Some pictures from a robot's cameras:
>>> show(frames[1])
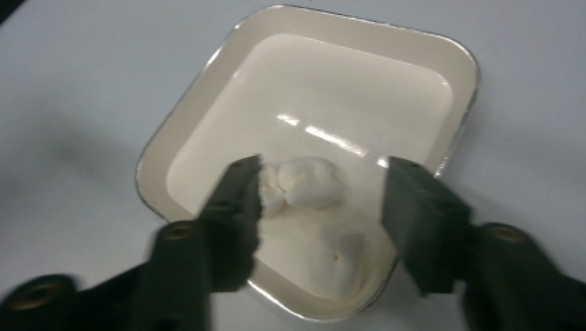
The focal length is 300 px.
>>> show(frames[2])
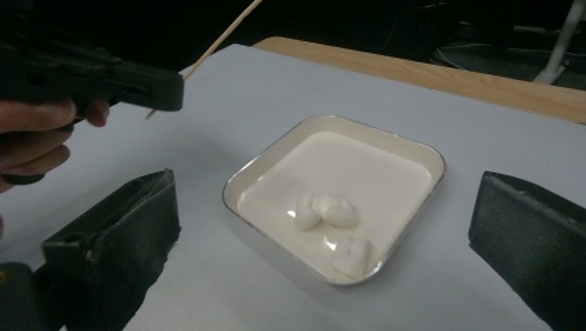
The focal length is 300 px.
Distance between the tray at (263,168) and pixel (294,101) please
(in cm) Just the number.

13.4

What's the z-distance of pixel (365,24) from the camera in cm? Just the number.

145.2

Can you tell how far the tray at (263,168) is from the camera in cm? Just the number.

29.5

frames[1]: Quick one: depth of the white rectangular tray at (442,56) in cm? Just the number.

15.5

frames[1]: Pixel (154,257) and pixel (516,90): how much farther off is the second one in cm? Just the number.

8.9

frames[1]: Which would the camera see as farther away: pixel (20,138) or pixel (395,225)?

pixel (20,138)

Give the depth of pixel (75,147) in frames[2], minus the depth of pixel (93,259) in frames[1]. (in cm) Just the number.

22.8

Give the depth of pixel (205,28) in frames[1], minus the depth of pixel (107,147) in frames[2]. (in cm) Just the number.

-15.4

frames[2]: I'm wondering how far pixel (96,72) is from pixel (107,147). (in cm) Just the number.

25.6

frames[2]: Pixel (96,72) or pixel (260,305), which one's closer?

pixel (96,72)

